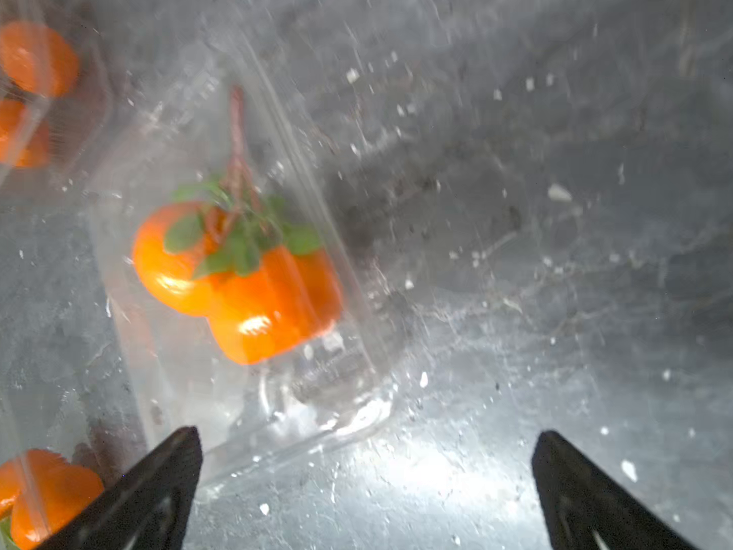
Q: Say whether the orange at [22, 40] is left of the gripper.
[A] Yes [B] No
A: A
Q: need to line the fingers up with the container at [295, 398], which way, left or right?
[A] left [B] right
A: A
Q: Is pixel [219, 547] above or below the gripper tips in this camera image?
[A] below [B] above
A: A
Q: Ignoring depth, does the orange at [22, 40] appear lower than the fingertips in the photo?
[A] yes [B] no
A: B
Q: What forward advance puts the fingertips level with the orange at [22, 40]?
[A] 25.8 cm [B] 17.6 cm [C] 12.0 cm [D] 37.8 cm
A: A
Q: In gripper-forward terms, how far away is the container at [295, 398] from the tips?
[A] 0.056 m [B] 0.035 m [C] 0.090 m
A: C
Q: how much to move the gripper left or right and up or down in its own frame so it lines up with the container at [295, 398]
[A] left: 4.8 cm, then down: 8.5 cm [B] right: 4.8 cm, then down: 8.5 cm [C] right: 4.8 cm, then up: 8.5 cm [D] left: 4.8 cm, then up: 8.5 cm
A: A
